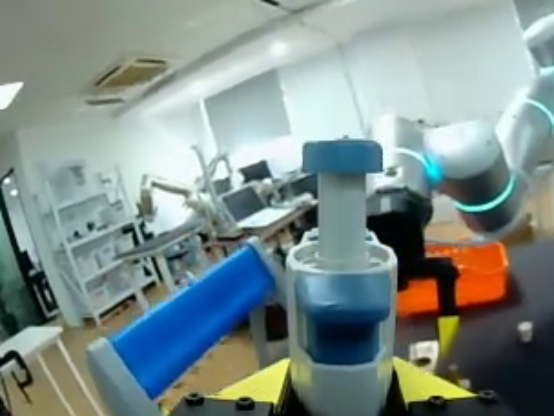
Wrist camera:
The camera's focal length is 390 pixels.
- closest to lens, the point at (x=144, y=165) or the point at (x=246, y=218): The point at (x=246, y=218)
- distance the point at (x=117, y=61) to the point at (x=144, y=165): 7.4ft
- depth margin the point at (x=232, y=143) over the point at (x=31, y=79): 11.4ft
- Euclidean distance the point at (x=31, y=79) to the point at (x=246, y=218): 8.5ft
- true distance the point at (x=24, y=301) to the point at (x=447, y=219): 19.2ft
